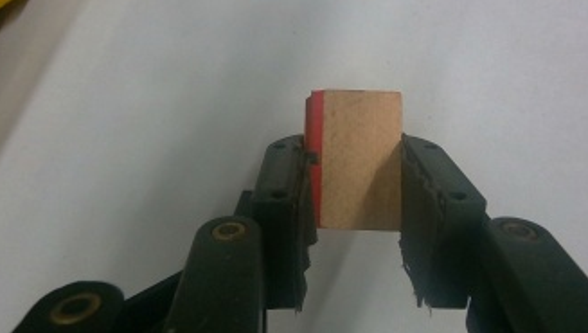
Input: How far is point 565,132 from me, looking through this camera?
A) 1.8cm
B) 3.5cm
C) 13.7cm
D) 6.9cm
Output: C) 13.7cm
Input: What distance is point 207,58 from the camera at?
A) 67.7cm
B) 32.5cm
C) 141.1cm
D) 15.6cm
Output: D) 15.6cm
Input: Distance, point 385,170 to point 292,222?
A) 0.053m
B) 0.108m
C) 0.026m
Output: C) 0.026m
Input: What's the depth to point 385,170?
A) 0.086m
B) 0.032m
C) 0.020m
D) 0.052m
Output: A) 0.086m
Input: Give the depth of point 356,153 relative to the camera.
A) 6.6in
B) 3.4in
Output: B) 3.4in
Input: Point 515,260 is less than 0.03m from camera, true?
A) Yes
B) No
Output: B) No
